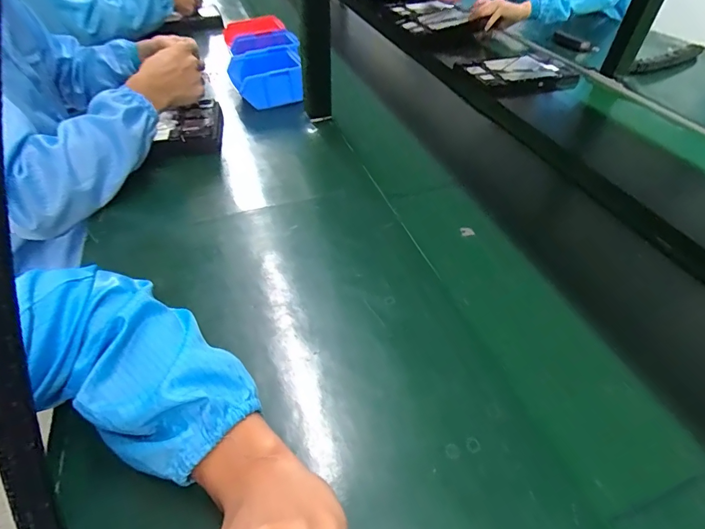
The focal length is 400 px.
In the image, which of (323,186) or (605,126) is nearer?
(323,186)

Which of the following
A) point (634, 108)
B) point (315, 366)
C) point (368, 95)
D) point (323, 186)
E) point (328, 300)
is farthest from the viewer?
point (634, 108)

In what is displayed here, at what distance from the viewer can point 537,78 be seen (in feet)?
2.866

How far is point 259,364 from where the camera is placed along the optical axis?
1.249 feet

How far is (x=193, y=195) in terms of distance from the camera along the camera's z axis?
0.604 m

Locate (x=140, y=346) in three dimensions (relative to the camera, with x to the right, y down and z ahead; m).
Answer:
(-0.171, 0.066, 0.318)

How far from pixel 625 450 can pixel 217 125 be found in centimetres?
71.6

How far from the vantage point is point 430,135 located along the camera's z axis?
4.951ft

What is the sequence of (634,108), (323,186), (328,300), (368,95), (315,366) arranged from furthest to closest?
(634,108) → (368,95) → (323,186) → (328,300) → (315,366)

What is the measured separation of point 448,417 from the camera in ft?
1.126

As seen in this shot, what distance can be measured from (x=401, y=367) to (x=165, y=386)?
205 millimetres

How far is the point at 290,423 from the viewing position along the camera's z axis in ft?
1.117

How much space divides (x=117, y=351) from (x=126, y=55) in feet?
2.388

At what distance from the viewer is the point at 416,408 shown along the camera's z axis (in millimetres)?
349

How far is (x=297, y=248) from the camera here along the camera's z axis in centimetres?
49.5

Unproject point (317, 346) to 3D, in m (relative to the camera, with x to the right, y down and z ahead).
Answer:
(-0.036, 0.082, 0.396)

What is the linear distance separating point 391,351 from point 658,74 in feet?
3.221

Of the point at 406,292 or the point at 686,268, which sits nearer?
the point at 406,292

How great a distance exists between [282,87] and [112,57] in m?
0.344

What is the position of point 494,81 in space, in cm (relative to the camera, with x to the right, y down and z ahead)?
(30.6, -39.4, 85.7)

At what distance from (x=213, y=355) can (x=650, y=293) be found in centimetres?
101.9

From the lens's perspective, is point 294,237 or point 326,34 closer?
point 294,237

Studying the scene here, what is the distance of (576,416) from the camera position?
34.9 centimetres
